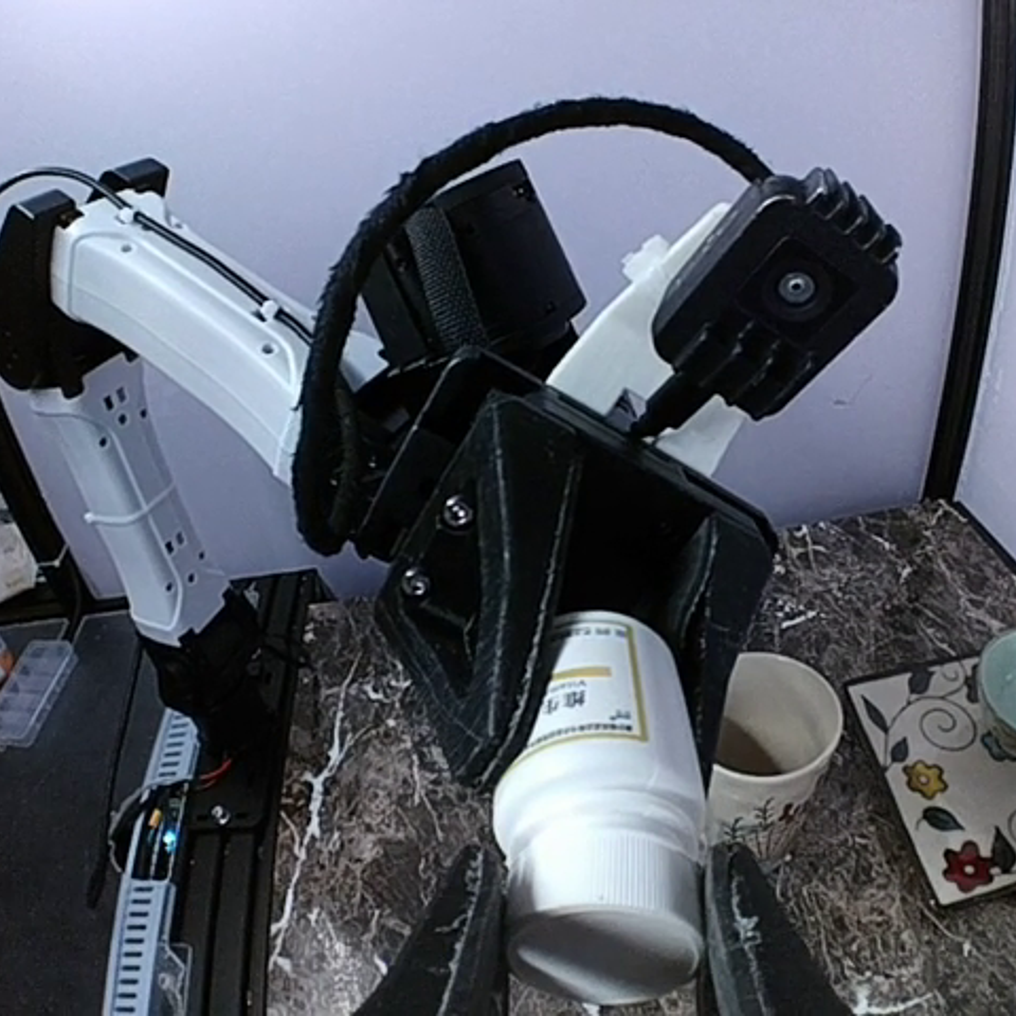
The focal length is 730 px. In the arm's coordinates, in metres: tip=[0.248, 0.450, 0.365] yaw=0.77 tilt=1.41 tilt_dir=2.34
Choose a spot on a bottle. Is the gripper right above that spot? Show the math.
Bottle: at (600, 805)
Spot straight below the gripper: (603, 877)
Gap right in the image: about 0.000 m
Gap up in the image: about 0.006 m
Image right, in the arm's axes = (cos(yaw), sin(yaw)) = (cos(0.77), sin(0.77)) = (0.718, 0.696)
Image up, in the arm's axes = (-sin(yaw), cos(yaw)) = (-0.696, 0.718)
Move = gap right * image right + gap up * image up = 0.000 * (0.718, 0.696) + 0.006 * (-0.696, 0.718) = (-0.004, 0.004) m
Goal = tip + move = (0.248, 0.450) + (-0.004, 0.004) = (0.244, 0.454) m
Length of the move = sqrt((-0.004)^2 + 0.004^2) = 0.006 m
Lined up (within 0.02 m)? 0.006 < 0.02, so yes
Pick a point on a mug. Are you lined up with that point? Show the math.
Mug: at (782, 710)
Spot straight below the gripper: (603, 877)
Gap right in the image: about 0.102 m
Gap up in the image: about 0.227 m
Image right, in the arm's axes = (cos(yaw), sin(yaw)) = (cos(0.77), sin(0.77)) = (0.718, 0.696)
Image up, in the arm's axes = (-sin(yaw), cos(yaw)) = (-0.696, 0.718)
Move = gap right * image right + gap up * image up = 0.102 * (0.718, 0.696) + 0.227 * (-0.696, 0.718) = (-0.085, 0.234) m
Goal = tip + move = (0.248, 0.450) + (-0.085, 0.234) = (0.163, 0.684) m
Length of the move = sqrt((-0.085)^2 + 0.234^2) = 0.249 m
Lined up (within 0.02 m)? 0.249 >= 0.02, so no
